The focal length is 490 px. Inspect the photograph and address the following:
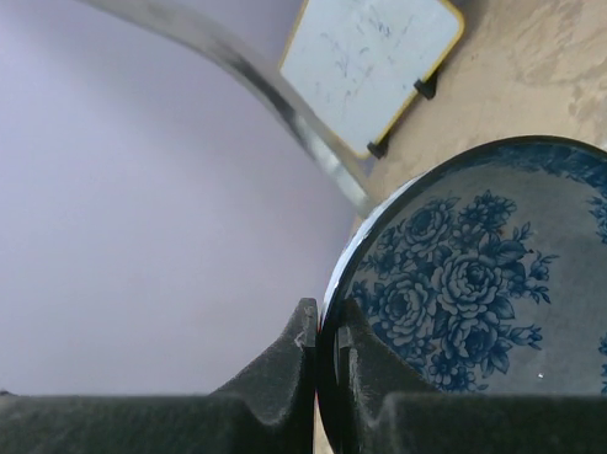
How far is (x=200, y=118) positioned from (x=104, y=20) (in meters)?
0.206

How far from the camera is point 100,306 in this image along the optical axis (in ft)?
2.671

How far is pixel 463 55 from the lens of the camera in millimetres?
608

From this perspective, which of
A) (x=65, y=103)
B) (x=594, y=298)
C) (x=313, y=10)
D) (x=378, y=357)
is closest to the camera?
(x=378, y=357)

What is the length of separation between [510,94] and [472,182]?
36.4 centimetres

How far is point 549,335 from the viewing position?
6.51 inches

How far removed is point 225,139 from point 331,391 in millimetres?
750

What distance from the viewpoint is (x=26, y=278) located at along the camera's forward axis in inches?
31.08

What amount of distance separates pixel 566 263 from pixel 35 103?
825 mm

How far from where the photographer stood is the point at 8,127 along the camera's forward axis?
775 mm

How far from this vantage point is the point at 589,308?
0.163 meters

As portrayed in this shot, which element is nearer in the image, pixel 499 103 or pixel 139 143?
pixel 499 103

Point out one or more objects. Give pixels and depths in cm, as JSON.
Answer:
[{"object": "blue-and-white rose-patterned bowl", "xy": [509, 273], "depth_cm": 16.5}, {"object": "rack tube", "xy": [239, 64], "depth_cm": 17.7}]

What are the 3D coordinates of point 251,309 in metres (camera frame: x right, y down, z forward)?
(-0.091, 0.146, 0.853)

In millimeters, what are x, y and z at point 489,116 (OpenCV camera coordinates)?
(191, -114, 491)

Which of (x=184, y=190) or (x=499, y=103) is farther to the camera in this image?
(x=184, y=190)

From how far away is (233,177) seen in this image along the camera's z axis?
83.7cm

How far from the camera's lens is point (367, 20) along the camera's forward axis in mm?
671
